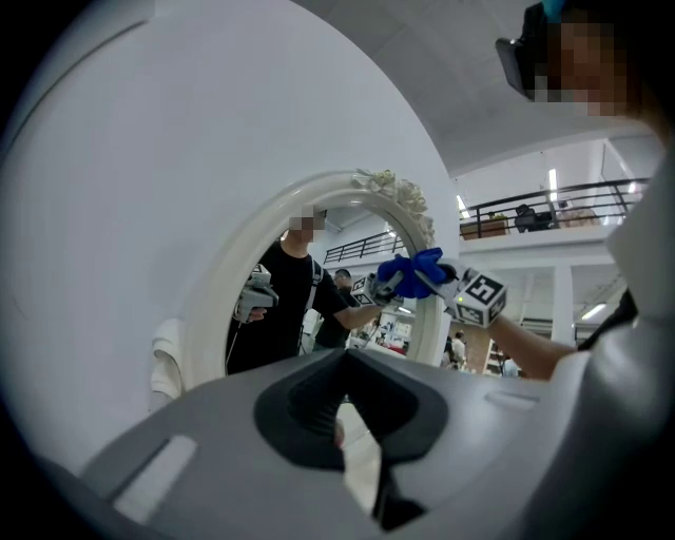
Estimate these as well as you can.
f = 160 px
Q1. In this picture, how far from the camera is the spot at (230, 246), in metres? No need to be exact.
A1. 0.16 m

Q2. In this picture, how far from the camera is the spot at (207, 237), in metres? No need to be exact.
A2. 0.15 m

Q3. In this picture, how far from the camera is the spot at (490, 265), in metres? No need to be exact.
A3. 1.92 m

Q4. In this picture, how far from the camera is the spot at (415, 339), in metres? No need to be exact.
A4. 0.42 m

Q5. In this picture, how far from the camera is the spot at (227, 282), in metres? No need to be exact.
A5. 0.15 m

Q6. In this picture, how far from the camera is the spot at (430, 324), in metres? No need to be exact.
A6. 0.40 m

